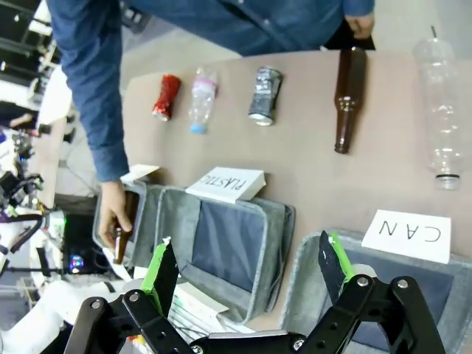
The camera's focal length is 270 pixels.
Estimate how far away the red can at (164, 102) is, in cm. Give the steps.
Physical size: about 12.2 cm
Edges: (160, 118), (173, 75)
Apparent size = sqrt((173 - 160)^2 + (118 - 75)^2) = 45 px
Distance = focal length * physical size / apparent size = 270 * 12.2 / 45 = 73.2 cm
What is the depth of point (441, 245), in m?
0.269
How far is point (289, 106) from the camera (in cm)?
50.9
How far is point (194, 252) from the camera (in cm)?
57.5
